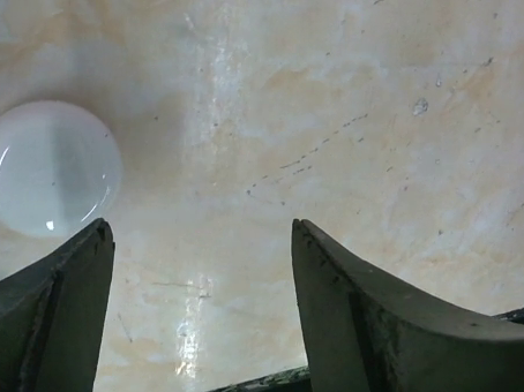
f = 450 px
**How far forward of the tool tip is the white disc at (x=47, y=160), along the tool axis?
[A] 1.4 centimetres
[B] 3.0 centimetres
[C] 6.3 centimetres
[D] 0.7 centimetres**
B

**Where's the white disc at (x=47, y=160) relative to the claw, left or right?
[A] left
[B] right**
A

